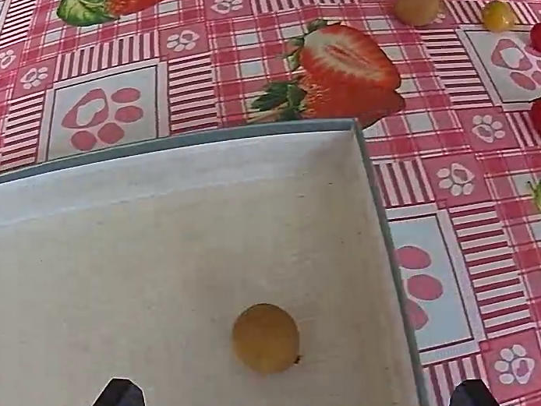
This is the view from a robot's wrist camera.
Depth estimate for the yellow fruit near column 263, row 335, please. Roughly 17 cm.
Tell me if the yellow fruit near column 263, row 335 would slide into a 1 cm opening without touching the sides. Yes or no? No
